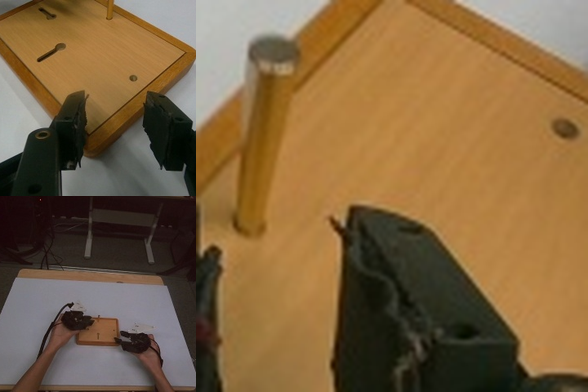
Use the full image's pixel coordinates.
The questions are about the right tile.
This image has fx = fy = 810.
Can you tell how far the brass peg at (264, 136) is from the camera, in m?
The brass peg at (264, 136) appears at a camera distance of 0.129 metres.
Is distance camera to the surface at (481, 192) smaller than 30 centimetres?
Yes
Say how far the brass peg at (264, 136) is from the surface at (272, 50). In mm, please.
As the crow flies, the brass peg at (264, 136) to the surface at (272, 50) is 15 millimetres.
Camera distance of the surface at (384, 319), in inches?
The camera sees the surface at (384, 319) at a depth of 3.3 inches.
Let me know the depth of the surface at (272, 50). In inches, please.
The surface at (272, 50) sits 4.7 inches from the camera.
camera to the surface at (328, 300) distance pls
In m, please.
Looking through the camera, the surface at (328, 300) is about 0.144 metres away.
